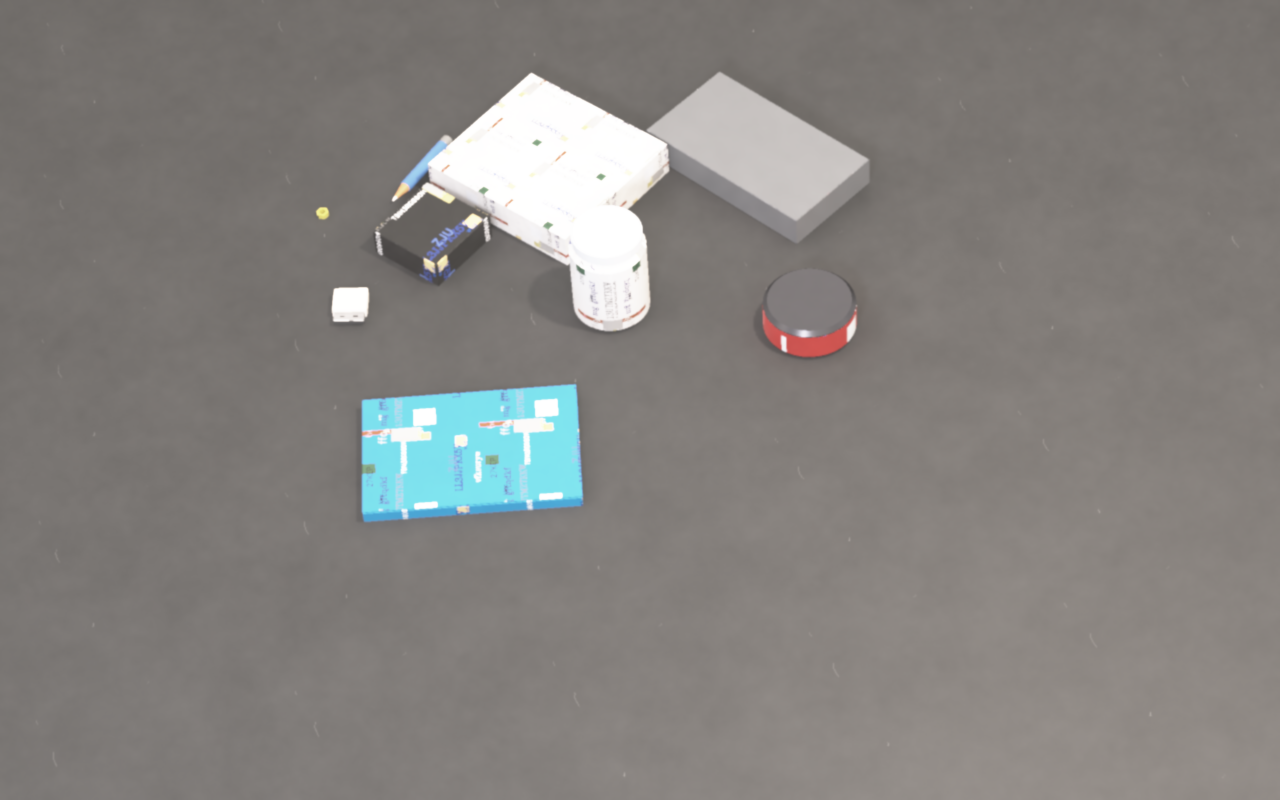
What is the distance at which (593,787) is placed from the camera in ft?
9.052

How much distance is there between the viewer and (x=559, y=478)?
296.3 cm

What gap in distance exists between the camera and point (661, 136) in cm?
321.0

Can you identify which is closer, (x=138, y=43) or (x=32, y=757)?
(x=32, y=757)

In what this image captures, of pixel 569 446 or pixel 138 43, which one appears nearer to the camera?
pixel 569 446

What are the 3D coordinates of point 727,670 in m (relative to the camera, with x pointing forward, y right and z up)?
(2.831, 0.073, -0.227)

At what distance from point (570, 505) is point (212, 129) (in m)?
0.606

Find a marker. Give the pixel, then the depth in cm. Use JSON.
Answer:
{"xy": [422, 167], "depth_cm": 322.9}

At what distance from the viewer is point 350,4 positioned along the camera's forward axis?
3403mm

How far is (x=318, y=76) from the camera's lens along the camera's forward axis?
3335mm

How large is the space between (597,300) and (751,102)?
30.2cm

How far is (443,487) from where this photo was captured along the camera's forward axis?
2.962 m

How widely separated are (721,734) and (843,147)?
664mm

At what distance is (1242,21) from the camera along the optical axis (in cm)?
332.3

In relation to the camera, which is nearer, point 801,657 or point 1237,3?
point 801,657

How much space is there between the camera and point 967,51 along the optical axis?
3.314 m

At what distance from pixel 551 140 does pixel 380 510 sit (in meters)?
0.452

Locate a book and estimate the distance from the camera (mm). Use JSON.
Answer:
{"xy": [471, 453], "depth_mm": 2987}

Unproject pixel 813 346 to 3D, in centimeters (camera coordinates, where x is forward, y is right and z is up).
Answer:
(304.2, 15.6, 4.8)
